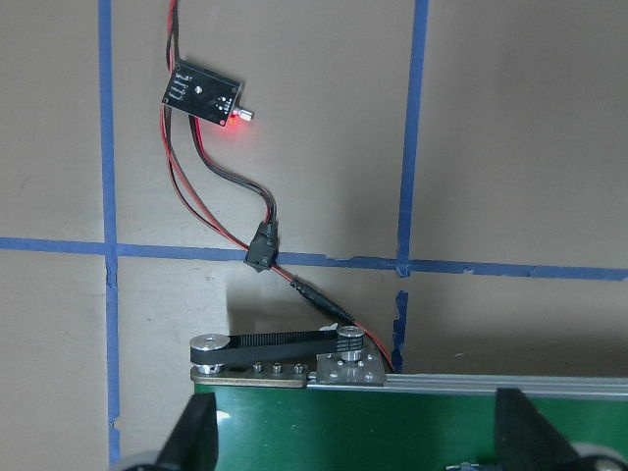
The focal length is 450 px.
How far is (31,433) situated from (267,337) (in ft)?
0.817

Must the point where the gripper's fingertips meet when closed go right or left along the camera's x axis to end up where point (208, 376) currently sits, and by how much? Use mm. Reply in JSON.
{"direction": "left", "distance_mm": 87}

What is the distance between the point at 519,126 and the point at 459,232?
9.4 centimetres

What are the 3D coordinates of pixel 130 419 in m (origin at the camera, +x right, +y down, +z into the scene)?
(-0.165, 0.162, 0.396)

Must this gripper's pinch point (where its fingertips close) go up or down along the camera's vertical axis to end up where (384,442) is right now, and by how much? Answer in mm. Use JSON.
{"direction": "down", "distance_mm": 85}

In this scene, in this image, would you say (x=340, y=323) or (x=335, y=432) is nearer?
(x=335, y=432)

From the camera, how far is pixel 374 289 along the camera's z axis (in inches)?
14.72

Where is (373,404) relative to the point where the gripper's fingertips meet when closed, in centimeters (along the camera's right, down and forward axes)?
(2.6, 5.8, 15.1)

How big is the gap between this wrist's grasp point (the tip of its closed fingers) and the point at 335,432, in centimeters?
17.3

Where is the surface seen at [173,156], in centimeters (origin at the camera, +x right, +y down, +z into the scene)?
(-11.6, -6.3, 36.3)

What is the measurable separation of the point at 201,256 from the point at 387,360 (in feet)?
0.579

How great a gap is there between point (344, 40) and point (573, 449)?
0.313 meters

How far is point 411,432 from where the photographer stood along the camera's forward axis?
31.3 cm

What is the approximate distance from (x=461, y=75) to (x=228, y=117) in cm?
18.2

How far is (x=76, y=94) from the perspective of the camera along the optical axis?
358 mm

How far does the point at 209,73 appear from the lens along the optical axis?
340 mm

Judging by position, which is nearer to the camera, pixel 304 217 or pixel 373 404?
pixel 373 404

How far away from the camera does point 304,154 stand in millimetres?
360

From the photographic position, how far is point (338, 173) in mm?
362

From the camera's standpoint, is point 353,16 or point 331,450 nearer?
point 331,450

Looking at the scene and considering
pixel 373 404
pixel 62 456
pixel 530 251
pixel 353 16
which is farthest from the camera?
pixel 62 456

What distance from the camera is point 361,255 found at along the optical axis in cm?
37.0

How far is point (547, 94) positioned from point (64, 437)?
497 mm

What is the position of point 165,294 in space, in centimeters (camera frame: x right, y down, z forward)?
(-12.8, 5.0, 37.9)

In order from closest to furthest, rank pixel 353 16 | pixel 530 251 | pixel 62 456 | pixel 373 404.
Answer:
pixel 373 404, pixel 353 16, pixel 530 251, pixel 62 456

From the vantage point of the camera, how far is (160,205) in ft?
1.210

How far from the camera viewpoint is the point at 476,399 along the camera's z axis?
1.016 ft
